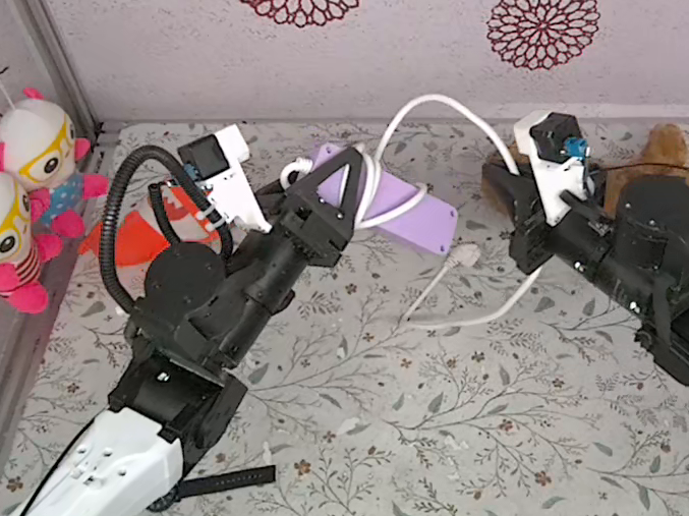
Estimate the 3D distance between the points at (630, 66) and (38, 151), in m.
0.87
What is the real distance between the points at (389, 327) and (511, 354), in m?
0.16
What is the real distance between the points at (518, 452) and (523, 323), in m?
0.18
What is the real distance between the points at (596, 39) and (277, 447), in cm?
75.4
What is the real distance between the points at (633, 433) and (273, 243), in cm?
53.8
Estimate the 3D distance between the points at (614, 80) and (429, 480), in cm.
69.7
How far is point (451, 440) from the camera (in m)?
0.90
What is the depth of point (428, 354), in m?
0.98
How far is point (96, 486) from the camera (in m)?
0.50
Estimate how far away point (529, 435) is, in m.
0.91
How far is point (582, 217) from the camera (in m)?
0.63
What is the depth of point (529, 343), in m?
0.99
